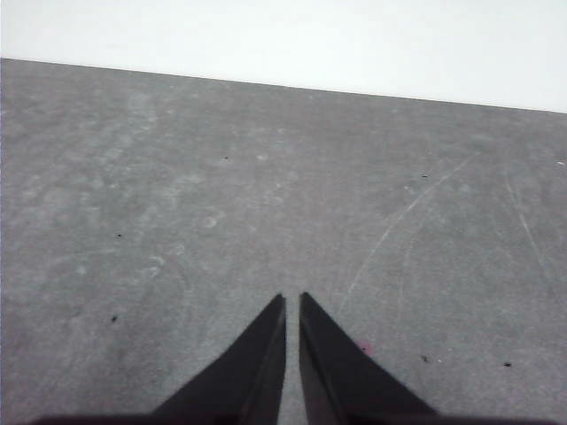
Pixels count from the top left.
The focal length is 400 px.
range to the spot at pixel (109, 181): 388 millimetres
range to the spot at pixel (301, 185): 413 millimetres
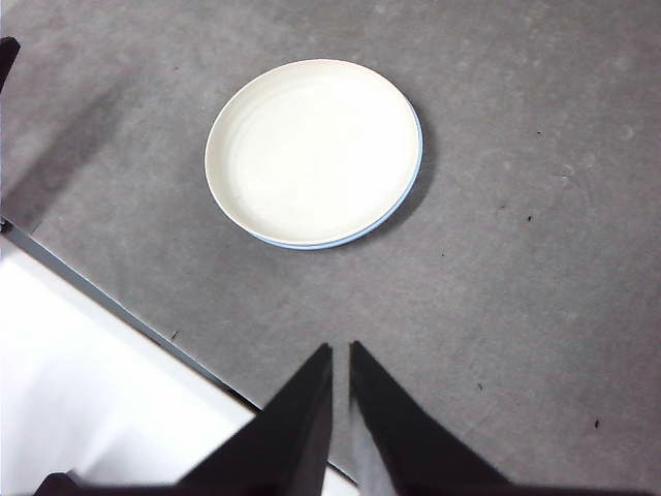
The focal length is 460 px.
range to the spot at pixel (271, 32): 544 millimetres
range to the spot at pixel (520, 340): 364 millimetres
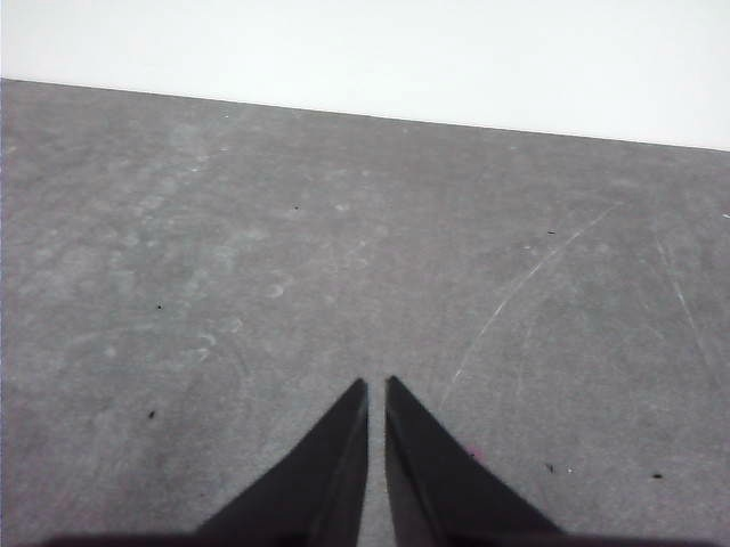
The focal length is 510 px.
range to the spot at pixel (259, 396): 271 millimetres
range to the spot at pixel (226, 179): 487 millimetres
